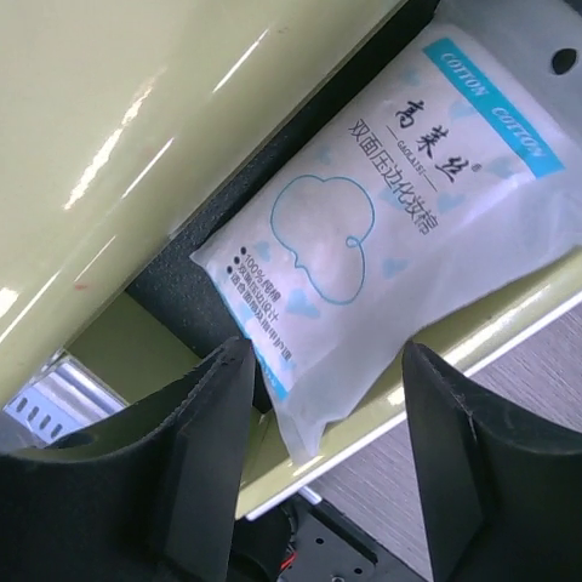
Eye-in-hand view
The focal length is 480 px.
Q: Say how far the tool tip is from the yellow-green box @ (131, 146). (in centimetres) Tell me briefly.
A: The yellow-green box @ (131, 146) is 8.0 cm away.
